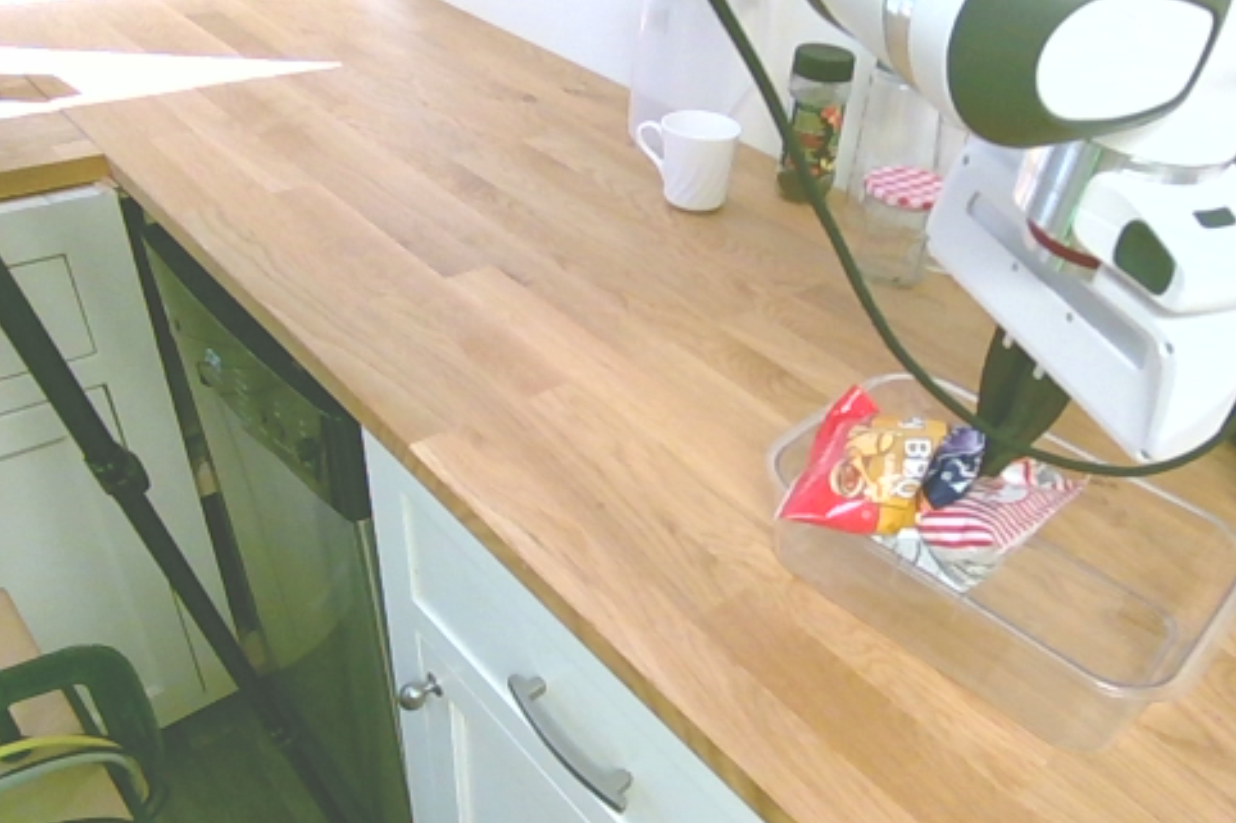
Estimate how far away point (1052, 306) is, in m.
0.490
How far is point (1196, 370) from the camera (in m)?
0.417
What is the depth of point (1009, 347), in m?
0.536
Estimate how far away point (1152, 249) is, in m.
0.411
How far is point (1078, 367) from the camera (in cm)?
48.2
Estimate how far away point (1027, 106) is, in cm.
34.9
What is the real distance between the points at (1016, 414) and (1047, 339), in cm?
5.6
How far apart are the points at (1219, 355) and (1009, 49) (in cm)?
17.1
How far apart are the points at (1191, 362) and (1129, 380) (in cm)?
4.0
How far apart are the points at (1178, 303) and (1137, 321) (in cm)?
4.1
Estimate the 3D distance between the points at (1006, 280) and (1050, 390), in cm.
6.2
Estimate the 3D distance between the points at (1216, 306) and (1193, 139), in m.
0.068
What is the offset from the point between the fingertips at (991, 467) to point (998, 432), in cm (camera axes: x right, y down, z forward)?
-0.5, -2.1, -3.0
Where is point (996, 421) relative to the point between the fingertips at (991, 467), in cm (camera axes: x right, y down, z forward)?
-0.6, -2.7, -2.8
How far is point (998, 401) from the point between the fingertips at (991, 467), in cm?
5.2
